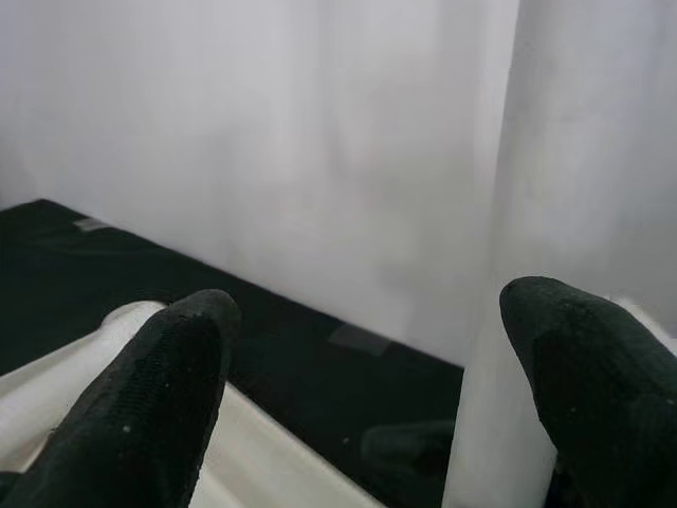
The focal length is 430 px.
Q1. Determine whether the spot at <330, 114> is positioned farther from the camera than the spot at <248, 215>. Write 1 for yes and 0 for no.
A1. 0

Q2. Given the spot at <452, 20> and the spot at <294, 20>, return the one closer to the camera.
A2. the spot at <452, 20>

Q3. distance camera the spot at <372, 296>
A3. 44.5 centimetres

Q4. Could you estimate how far the spot at <126, 227> is from the camera?
A4. 63.9 centimetres

